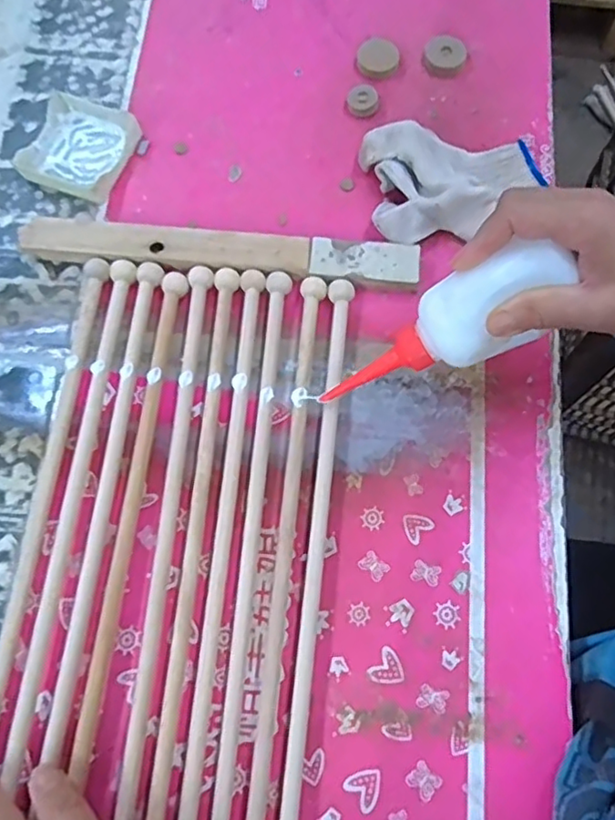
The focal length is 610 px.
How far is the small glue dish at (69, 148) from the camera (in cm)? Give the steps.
Edges: (102, 105), (53, 191)
Physical size ~ 7.9 cm
Size in pixels = sqrt((102 - 53)**2 + (191 - 105)**2) = 99 px
Distance from the camera = focal length * physical size / size in pixels = 610 * 7.9 / 99 = 48.7 cm
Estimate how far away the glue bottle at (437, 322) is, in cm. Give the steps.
Edges: (318, 398), (577, 266)
Physical size ~ 18.3 cm
Size in pixels = sqrt((577 - 318)**2 + (398 - 266)**2) = 291 px
Distance from the camera = focal length * physical size / size in pixels = 610 * 18.3 / 291 = 38.4 cm
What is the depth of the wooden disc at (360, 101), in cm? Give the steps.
Edges: (362, 83), (362, 118)
Physical size ~ 2.9 cm
Size in pixels = 118 - 83 = 35 px
Distance from the camera = focal length * physical size / size in pixels = 610 * 2.9 / 35 = 50.5 cm
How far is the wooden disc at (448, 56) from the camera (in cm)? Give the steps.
Edges: (422, 56), (467, 56)
Physical size ~ 3.9 cm
Size in pixels = 467 - 422 = 45 px
Distance from the camera = focal length * physical size / size in pixels = 610 * 3.9 / 45 = 52.9 cm
